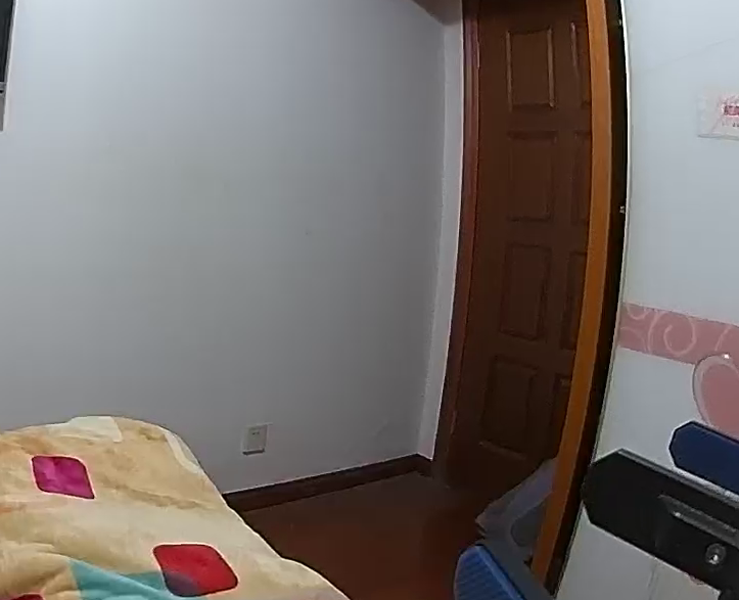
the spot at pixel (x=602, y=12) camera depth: 1.32 meters
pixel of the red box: red box not visible
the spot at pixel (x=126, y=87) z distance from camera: 1.57 meters
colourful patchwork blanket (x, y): (x=34, y=523)
